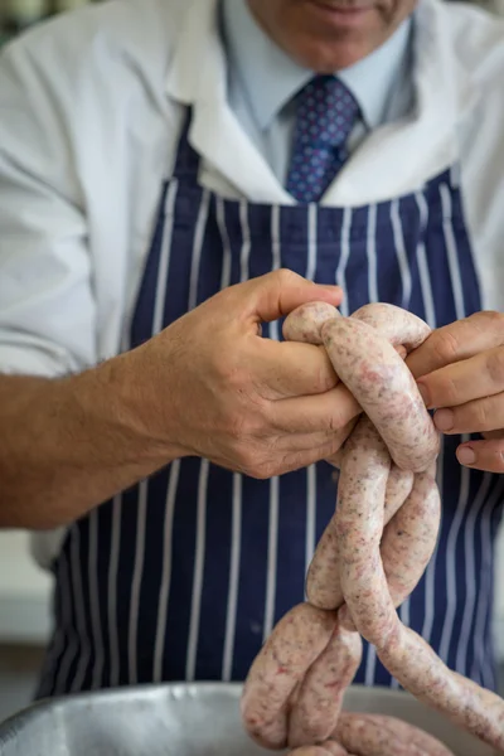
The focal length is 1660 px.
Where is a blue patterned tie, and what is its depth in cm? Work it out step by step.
Location: (320, 136)
Edge pixels: (305, 202), (334, 77)
Apparent size = √((334 - 305)² + (202 - 77)²) = 128 px
True size ≈ 10.1 cm
Depth = focal length × true size / apparent size = 1660 × 10.1 / 128 = 131.0 cm
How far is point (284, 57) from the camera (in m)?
1.32
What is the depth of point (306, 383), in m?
0.97
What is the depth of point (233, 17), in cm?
135.4
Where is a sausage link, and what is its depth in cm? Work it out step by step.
Location: (383, 391)
Edge pixels: (337, 319), (429, 465)
Apparent size = √((429 - 337)² + (465 - 319)²) = 173 px
True size ≈ 9.9 cm
Depth = focal length × true size / apparent size = 1660 × 9.9 / 173 = 95.0 cm
